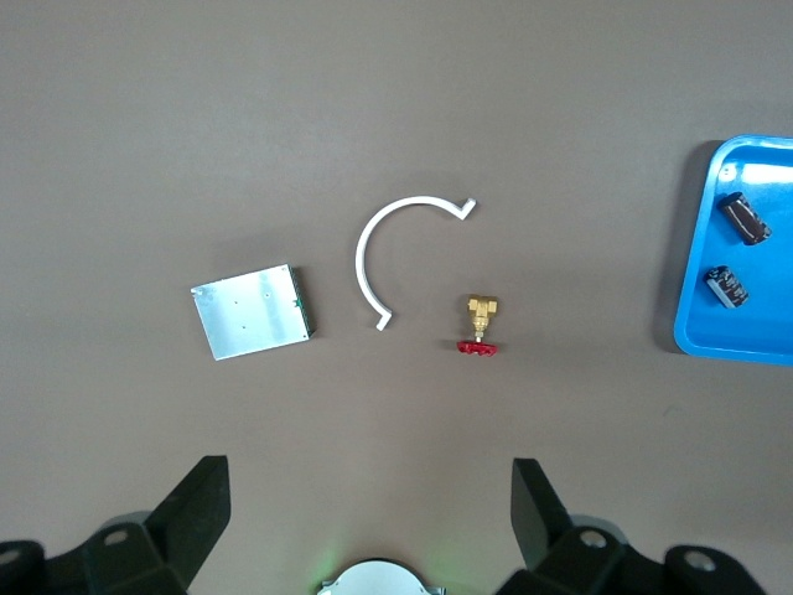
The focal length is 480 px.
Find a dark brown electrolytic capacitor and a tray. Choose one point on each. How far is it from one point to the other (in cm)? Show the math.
Dark brown electrolytic capacitor: at (752, 229), depth ≈ 56.3 cm
Tray: at (752, 166), depth ≈ 57.1 cm
Gap in the image plane ≈ 7.7 cm
Depth gap = 57.1 − 56.3 = 0.8 cm
Total distance = √(gap in the image plane² + depth gap²) = √(7.7² + 0.8²) = 7.7 cm
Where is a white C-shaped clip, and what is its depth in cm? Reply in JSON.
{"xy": [461, 211], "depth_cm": 58.0}
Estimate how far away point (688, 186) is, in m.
0.58
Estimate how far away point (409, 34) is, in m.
0.56
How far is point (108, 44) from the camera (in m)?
0.58
